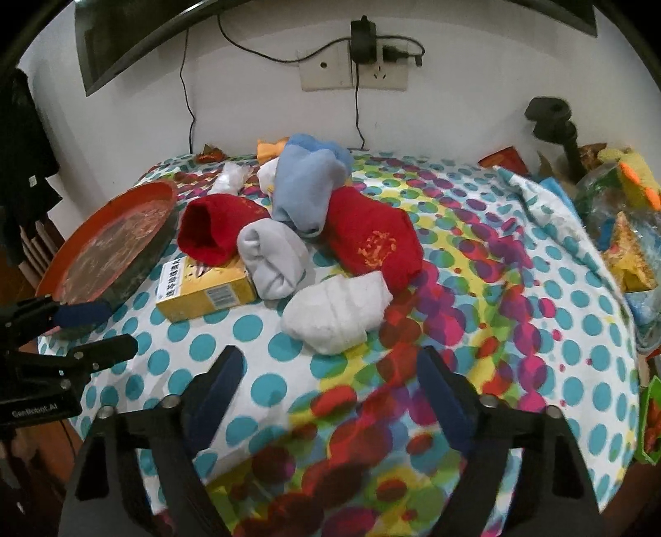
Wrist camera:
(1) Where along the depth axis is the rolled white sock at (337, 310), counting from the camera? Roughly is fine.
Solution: Approx. 0.15 meters.
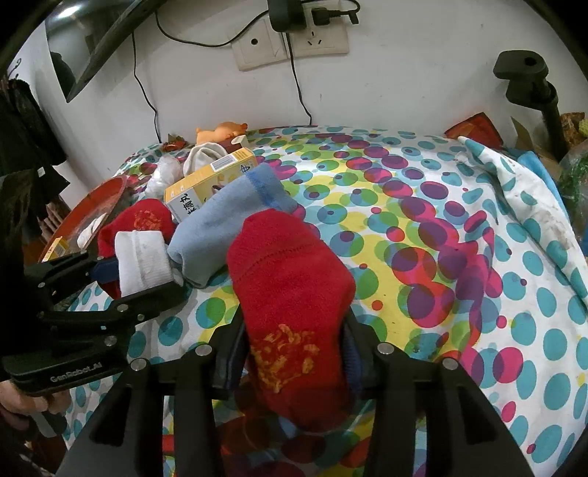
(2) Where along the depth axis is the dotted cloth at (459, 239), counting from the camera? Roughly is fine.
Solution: Approx. 0.14 meters.
